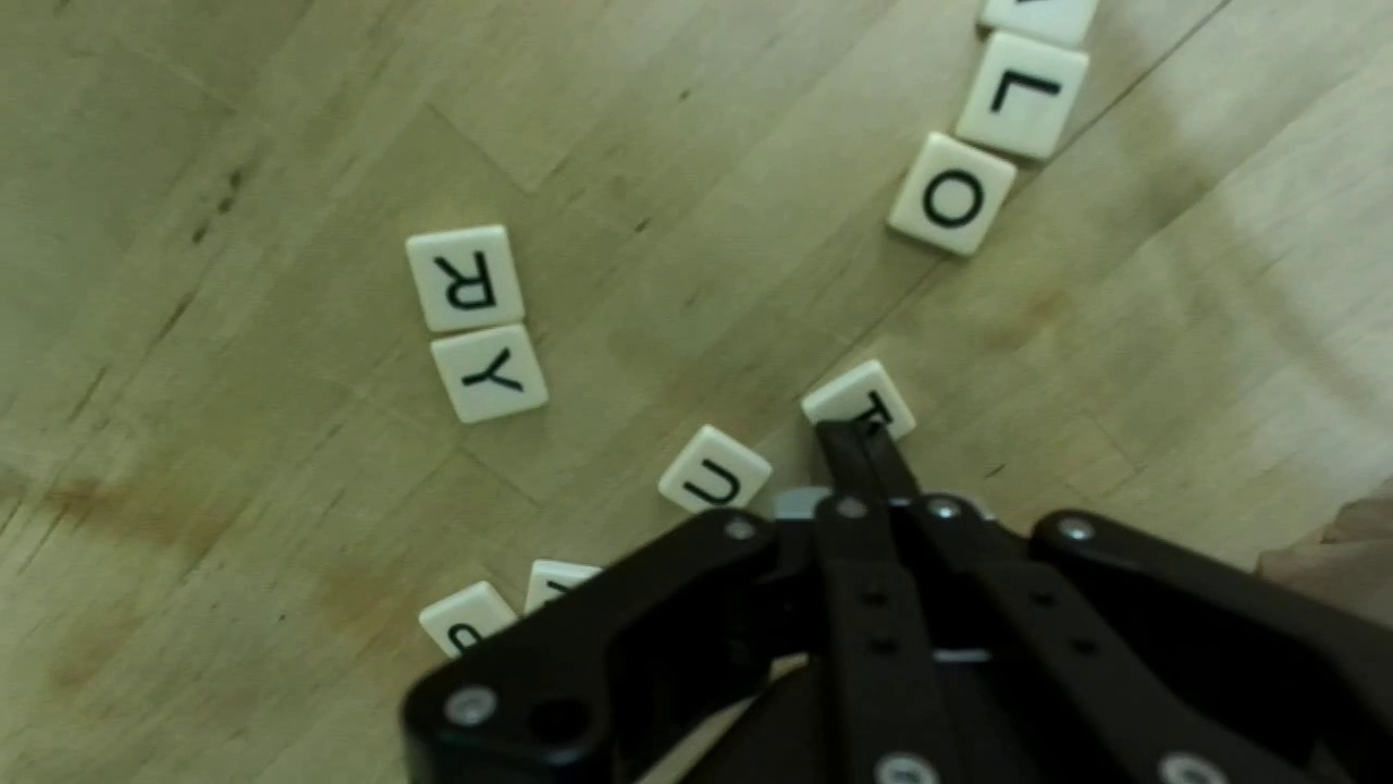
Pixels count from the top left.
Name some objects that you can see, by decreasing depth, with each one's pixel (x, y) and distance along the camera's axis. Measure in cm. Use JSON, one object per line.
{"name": "white letter tile", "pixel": [457, 622], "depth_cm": 18.6}
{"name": "white letter tile", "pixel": [714, 469], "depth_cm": 17.2}
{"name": "white letter tile", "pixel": [491, 374], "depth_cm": 15.9}
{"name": "white letter tile", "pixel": [953, 192], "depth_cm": 15.1}
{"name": "white letter tile", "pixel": [466, 279], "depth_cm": 15.1}
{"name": "white letter tile", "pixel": [1022, 97], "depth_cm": 14.5}

